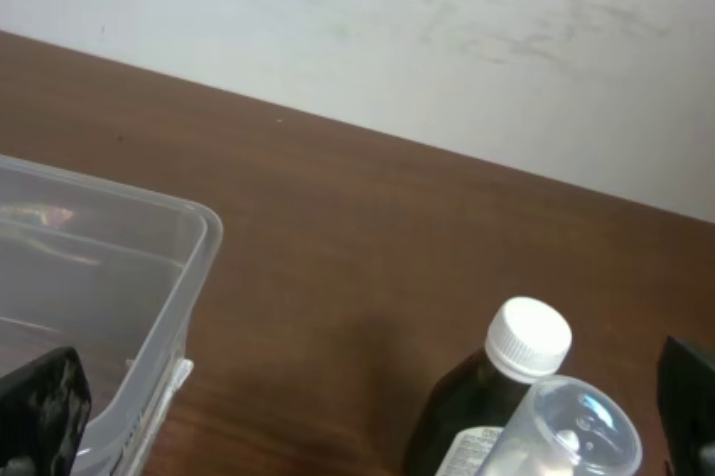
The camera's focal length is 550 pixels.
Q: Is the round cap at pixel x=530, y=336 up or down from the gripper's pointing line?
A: down
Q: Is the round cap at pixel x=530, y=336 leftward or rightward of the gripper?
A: right
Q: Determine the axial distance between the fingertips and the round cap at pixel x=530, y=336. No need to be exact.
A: 4 inches
